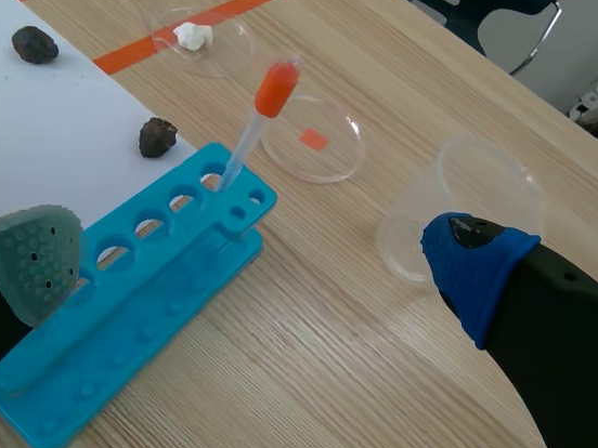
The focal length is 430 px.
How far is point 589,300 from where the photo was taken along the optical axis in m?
0.067

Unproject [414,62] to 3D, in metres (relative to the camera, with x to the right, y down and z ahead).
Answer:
(0.129, -0.181, 0.469)

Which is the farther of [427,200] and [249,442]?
[427,200]

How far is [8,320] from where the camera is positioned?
0.289 ft

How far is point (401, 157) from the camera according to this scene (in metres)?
0.386

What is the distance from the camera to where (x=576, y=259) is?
1.292ft

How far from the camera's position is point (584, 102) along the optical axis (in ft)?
5.117

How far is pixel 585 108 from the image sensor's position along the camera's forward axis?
157.5 cm

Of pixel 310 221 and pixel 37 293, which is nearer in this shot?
pixel 37 293

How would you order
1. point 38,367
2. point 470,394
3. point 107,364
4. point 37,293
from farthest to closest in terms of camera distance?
point 470,394, point 107,364, point 38,367, point 37,293

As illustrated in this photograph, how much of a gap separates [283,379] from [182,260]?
0.094 metres

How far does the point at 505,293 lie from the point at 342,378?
0.200 m

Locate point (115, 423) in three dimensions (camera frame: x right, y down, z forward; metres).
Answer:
(-0.095, 0.104, 0.219)

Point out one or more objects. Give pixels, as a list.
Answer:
- beaker (460, 202)
- blue rack (125, 305)

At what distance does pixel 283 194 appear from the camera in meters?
0.324

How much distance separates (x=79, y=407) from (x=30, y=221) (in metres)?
0.154

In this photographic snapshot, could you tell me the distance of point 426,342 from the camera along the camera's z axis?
0.301 metres

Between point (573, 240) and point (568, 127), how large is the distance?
0.572 ft
